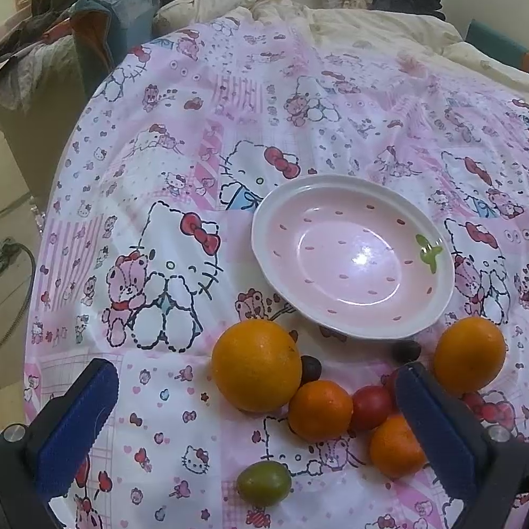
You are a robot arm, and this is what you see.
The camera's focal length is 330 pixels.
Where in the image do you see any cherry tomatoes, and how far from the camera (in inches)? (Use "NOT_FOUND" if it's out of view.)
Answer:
column 371, row 407, 7.9 inches
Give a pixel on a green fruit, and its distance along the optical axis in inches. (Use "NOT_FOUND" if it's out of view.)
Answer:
column 263, row 481, 6.3 inches
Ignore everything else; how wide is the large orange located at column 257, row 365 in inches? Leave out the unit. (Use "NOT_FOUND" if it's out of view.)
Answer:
2.3
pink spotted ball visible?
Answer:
No.
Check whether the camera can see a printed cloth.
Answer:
Yes.
